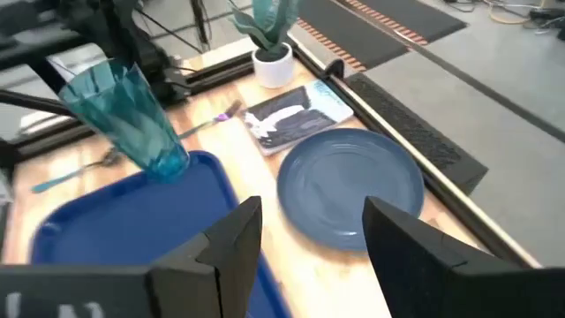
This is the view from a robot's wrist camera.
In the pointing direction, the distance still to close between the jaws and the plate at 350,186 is 15.1 inches.
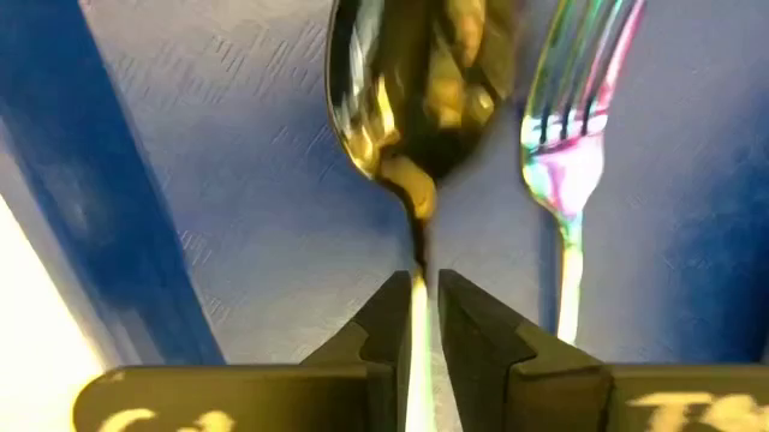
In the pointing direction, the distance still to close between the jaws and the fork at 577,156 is 0.8 inches.
